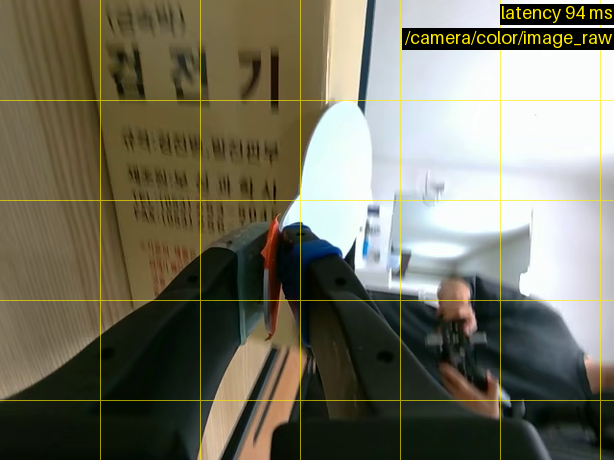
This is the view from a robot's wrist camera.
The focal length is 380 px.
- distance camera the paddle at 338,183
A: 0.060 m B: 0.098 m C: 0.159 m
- C
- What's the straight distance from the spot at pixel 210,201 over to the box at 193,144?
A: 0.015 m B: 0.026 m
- B
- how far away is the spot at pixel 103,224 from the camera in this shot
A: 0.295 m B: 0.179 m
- B
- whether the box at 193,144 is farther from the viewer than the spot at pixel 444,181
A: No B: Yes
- A
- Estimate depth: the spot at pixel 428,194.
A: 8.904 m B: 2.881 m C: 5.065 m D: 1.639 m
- B
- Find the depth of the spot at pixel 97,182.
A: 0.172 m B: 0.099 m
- A
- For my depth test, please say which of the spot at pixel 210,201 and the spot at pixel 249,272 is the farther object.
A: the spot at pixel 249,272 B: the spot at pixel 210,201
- B
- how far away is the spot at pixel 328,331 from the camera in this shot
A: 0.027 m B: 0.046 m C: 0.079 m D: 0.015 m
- C
